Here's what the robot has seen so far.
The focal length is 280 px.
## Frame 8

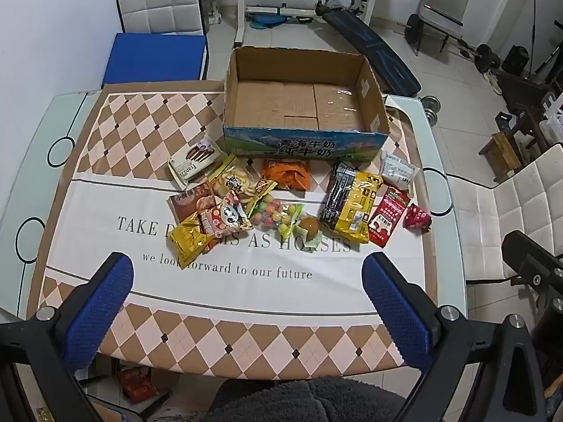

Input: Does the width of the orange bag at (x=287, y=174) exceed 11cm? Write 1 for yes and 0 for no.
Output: 0
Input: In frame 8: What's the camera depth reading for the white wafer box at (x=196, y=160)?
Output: Roughly 58.1cm.
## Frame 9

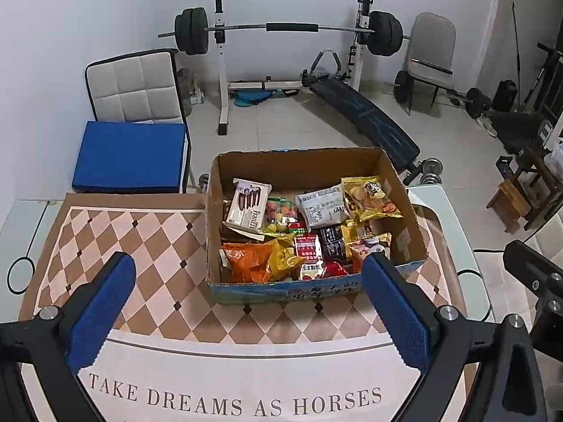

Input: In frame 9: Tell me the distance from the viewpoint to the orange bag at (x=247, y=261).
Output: Roughly 40.4cm.
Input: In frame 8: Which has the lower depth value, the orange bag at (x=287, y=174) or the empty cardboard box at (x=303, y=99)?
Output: The closer one is the orange bag.
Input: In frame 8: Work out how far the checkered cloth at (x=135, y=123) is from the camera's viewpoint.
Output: 67.4cm, roughly.
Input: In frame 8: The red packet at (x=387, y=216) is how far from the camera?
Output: 53.1cm.
